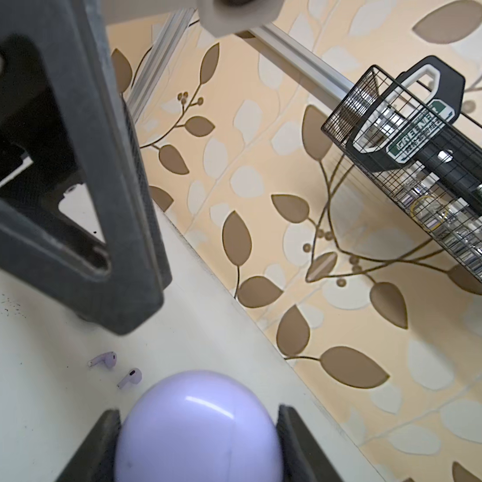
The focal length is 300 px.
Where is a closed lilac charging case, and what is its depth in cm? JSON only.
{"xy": [198, 454], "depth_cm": 8.0}
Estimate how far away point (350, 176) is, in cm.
55.3
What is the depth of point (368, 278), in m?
0.549
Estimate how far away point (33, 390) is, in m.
0.277
